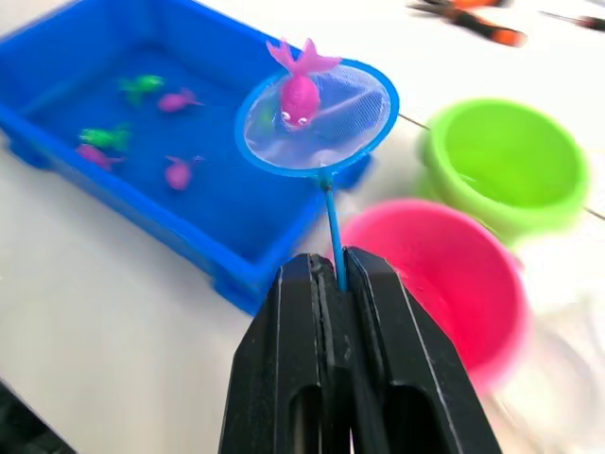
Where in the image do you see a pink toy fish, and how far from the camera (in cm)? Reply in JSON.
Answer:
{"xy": [299, 92], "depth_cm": 17.5}

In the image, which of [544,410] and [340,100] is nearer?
[340,100]

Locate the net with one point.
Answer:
[315,118]

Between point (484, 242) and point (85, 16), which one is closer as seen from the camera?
point (484, 242)

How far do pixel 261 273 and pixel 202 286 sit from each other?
81mm

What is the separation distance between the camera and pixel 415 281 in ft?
0.882

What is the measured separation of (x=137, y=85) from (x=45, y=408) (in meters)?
0.286

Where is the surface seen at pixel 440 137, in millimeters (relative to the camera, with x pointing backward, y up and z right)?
(-264, 62, 99)

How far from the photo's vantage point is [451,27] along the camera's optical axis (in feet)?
1.624

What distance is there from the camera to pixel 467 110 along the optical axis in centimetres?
27.8

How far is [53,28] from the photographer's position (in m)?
0.308

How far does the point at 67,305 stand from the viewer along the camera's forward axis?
10.58 inches

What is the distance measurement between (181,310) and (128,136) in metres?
0.174

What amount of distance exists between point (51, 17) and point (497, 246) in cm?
38.5

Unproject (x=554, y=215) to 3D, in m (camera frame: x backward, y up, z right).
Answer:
(-0.240, 0.006, 0.165)

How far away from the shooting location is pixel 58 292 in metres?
0.273

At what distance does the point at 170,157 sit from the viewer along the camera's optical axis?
32.9cm

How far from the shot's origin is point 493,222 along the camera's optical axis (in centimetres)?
24.9
